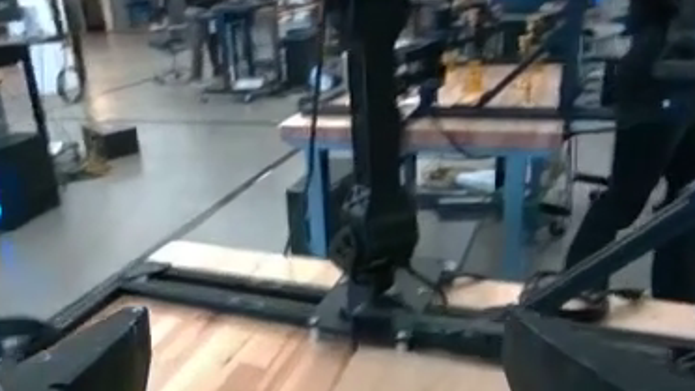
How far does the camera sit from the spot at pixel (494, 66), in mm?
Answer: Along the camera's viewing axis, the spot at pixel (494, 66) is 2274 millimetres out.
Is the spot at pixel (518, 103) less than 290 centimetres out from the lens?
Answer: yes
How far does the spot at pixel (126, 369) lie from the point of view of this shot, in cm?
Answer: In camera coordinates, the spot at pixel (126, 369) has a depth of 8.7 centimetres.
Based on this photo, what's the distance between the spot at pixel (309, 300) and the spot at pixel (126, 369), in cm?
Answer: The segment joining the spot at pixel (309, 300) and the spot at pixel (126, 369) has a length of 75.2 centimetres.
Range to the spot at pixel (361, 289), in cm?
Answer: In camera coordinates, the spot at pixel (361, 289) has a depth of 75.1 centimetres.
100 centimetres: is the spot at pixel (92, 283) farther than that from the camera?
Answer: yes
